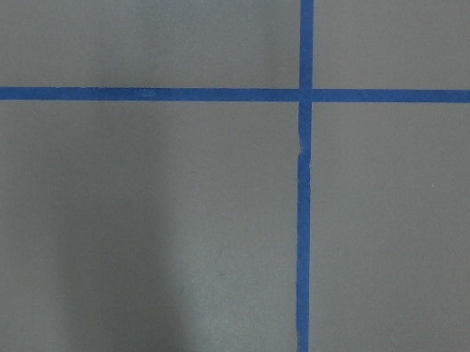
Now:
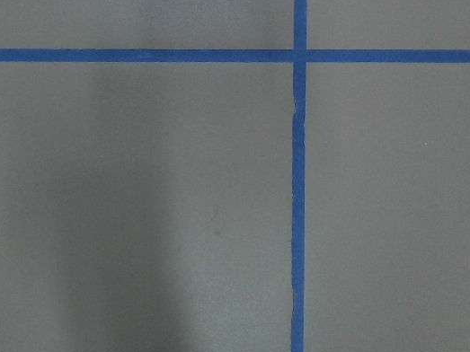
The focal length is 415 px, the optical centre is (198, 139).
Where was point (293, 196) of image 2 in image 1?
[298, 237]
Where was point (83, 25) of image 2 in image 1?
[85, 63]
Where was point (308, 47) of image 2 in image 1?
[314, 86]
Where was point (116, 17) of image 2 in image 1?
[119, 55]
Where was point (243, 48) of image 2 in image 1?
[248, 88]
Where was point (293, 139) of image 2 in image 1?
[298, 180]
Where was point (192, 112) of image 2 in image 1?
[196, 152]
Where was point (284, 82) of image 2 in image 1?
[289, 121]
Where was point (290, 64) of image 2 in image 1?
[296, 103]
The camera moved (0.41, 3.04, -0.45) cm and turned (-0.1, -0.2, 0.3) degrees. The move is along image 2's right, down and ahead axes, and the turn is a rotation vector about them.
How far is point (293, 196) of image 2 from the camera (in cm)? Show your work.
Match in image 1: (298, 237)
Lens distortion: small
With the camera's turn undone = (298, 237) rotated by (0.1, 0.2, -0.3) degrees = (300, 236)
Parallax in y = 236 - 196 = 40 px
Pixels from centre = 236 - 139 = 97 px
Depth = (focal length × move down - pixels from centre × move ahead) / parallax = (415 × 3.04 - 97 × (-0.45)) / 40 = (1261.6 - (-43.65)) / 40 = 1305.25 / 40 = 32.6 cm
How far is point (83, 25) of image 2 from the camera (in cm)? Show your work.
Match in image 1: (85, 63)
Lens distortion: small
With the camera's turn undone = (85, 63) rotated by (0.1, 0.2, -0.3) degrees = (86, 63)
Parallax in y = 63 - 25 = 38 px
Pixels from centre = 63 - 139 = -76 px
Depth = (focal length × move down - pixels from centre × move ahead) / parallax = (415 × 3.04 - (-76) × (-0.45)) / 38 = (1261.6 - 34.2) / 38 = 1227.4 / 38 = 32.3 cm
